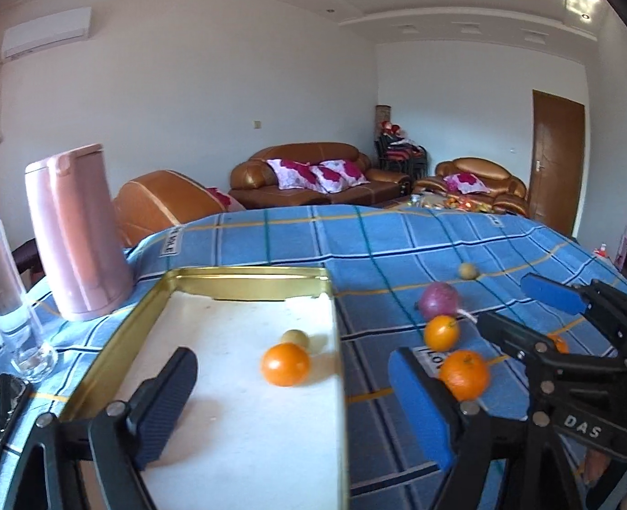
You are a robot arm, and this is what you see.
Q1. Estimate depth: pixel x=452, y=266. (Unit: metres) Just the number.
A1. 0.41

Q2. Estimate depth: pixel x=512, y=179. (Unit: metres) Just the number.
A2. 2.99

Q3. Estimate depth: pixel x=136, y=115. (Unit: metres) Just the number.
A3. 1.78

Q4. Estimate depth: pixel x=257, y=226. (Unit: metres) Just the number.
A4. 0.44

